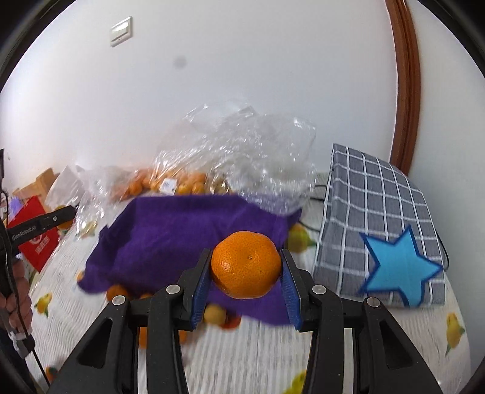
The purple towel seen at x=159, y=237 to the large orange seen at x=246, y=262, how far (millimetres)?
About 278 mm, straight-line.
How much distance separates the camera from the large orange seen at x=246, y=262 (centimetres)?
Close to 9.9 cm.
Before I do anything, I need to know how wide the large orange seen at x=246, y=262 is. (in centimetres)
4.0 cm
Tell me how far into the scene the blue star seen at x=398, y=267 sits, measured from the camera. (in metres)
About 0.199 m from the camera.
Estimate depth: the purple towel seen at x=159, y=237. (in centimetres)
The purple towel seen at x=159, y=237 sits about 32.2 cm away.
